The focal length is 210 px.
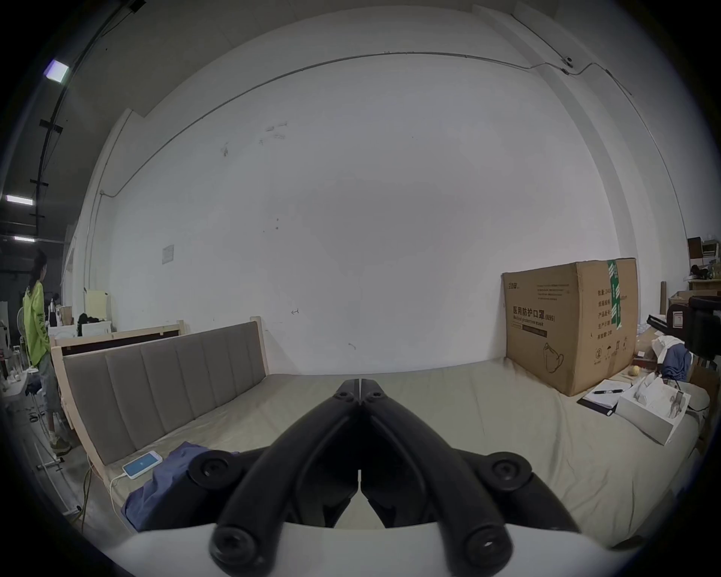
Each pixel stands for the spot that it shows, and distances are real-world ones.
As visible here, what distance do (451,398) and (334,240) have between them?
1.02 meters

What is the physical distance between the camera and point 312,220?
4.100ft

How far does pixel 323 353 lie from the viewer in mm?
1230

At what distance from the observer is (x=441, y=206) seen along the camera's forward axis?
44.84 inches

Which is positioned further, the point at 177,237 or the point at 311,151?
the point at 177,237

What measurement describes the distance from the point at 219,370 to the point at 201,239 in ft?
3.77

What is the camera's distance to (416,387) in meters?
0.90

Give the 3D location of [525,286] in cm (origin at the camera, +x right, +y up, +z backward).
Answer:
(80.6, 1.5, -84.7)

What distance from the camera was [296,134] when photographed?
1281mm

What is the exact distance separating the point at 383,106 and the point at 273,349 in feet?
6.21

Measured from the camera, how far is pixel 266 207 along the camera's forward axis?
4.266 feet

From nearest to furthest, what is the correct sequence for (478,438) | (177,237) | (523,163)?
(478,438), (523,163), (177,237)

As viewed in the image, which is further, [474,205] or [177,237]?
[177,237]

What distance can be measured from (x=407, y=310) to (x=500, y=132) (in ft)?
4.91

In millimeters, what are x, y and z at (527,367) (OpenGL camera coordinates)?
(834, -391, -806)

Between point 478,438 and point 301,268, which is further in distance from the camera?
point 301,268

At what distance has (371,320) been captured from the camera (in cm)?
119.3

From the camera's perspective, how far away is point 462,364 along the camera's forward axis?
1079 millimetres

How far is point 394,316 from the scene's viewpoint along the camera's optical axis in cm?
117.5

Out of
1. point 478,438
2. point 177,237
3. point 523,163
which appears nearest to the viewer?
point 478,438

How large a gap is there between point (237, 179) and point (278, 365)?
1.43 meters

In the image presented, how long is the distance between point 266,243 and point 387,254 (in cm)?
79.0

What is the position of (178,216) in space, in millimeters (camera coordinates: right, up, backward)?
(-1711, 686, -1446)
